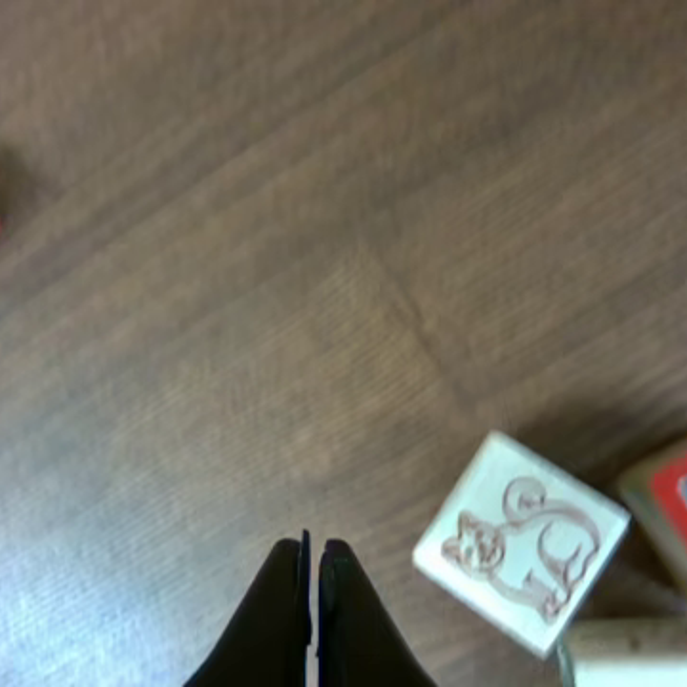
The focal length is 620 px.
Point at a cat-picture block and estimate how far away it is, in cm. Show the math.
Pixel: (520, 541)
Edge pixels: (475, 610), (564, 473)
Size in the image = sqrt((564 - 475)^2 + (610 - 473)^2) = 163 px
Actual size ≈ 3.1 cm
Depth = focal length * actual size / size in the image = 620 * 3.1 / 163 = 11.8 cm
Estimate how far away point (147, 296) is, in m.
0.187
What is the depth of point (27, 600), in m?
0.176
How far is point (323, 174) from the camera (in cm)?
17.9
